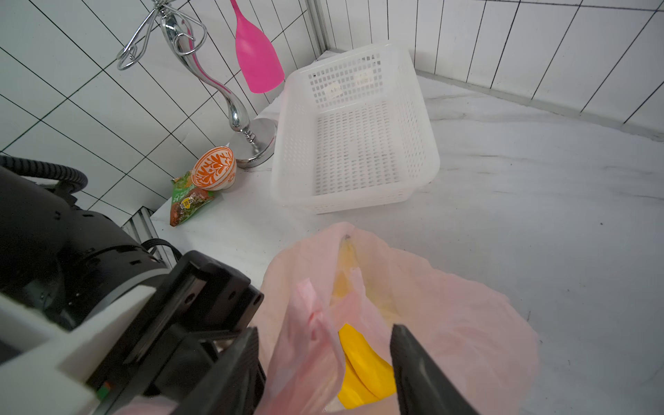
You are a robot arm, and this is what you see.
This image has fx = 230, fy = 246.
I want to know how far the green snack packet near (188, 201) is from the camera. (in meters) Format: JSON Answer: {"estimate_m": 0.542}
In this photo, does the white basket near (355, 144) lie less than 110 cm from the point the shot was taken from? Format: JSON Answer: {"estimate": true}
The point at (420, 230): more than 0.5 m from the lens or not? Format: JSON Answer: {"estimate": false}
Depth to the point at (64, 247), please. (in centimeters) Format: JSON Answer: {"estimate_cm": 13.4}
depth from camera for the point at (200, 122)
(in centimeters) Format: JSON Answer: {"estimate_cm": 62.6}
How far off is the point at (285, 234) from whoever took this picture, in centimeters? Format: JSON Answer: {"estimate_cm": 46.5}
